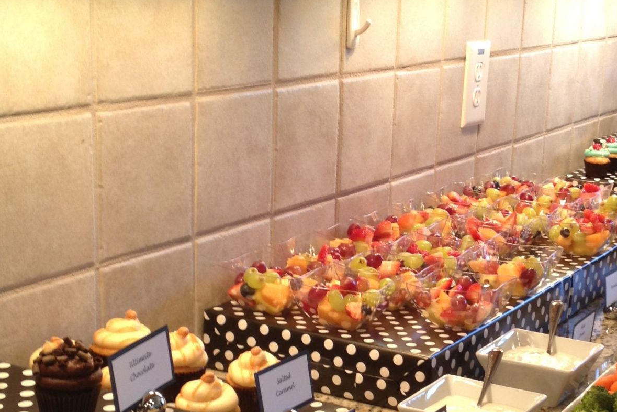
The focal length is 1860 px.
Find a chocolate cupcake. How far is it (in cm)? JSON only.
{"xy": [67, 383], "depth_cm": 138.7}
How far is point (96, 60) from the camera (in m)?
1.650
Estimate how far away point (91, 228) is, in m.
1.685
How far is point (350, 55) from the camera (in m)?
2.089
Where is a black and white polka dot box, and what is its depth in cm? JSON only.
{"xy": [408, 334], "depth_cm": 183.1}
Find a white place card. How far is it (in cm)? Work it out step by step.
Position in the image: (141, 369)
Edges: (113, 407), (168, 330)
Size in the image = √((168 - 113)² + (407 - 330)²) = 95 px
Real size ≈ 7.5 cm
Distance = focal length × real size / size in the image = 1860 × 7.5 / 95 = 146.8 cm
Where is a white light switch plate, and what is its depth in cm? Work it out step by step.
Position in the image: (475, 82)
Edges: (470, 125), (479, 42)
Size in the image = √((479 - 470)² + (125 - 42)²) = 83 px
Real size ≈ 11.0 cm
Distance = focal length × real size / size in the image = 1860 × 11.0 / 83 = 246.5 cm
